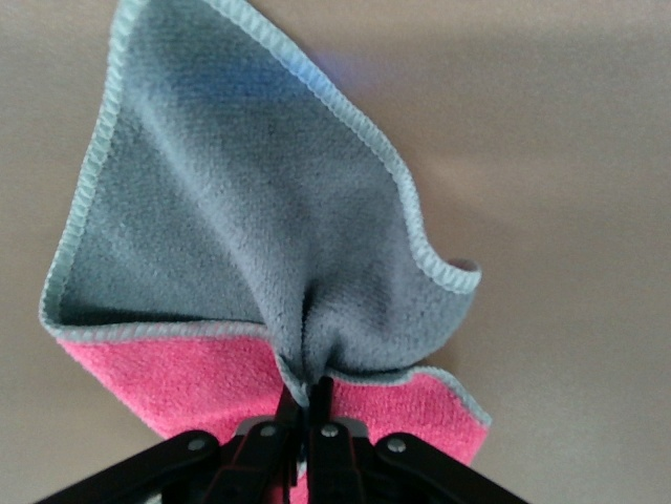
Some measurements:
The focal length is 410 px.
camera to the point at (236, 171) distance pls
Use a full sentence.
The point at (236, 171) is at a depth of 12.2 centimeters.

Please determine how far apart the point at (399, 181) and the towel located at (241, 231) are. Use a full sentence.
As the crow flies, the point at (399, 181) to the towel located at (241, 231) is 5.2 centimeters.

what depth is the point at (399, 181) at
Use a full sentence.
The point at (399, 181) sits 12.5 centimeters from the camera.

Of the towel located at (241, 231) and the point at (25, 480), which has the smaller depth? Use a full sentence.
For the towel located at (241, 231) versus the point at (25, 480), closer to the camera is the towel located at (241, 231).

How far does the point at (110, 453) lie from the point of view of this shot? Use a full sentence.
Measured from the camera, the point at (110, 453) is 18.6 centimeters away.

Out of the point at (106, 298) and the point at (387, 22), which is closer in? Use a full sentence.
Between the point at (106, 298) and the point at (387, 22), the lens is nearest to the point at (387, 22).

What's the camera's distance to the point at (144, 142)? Use a full sentence.
The scene depth at the point at (144, 142) is 12.3 centimeters.

If you stretched a string from the point at (25, 480) straight to the point at (236, 171), how long would it be? Reply in plain English.
Straight-line distance, the point at (25, 480) to the point at (236, 171): 19.3 centimeters.

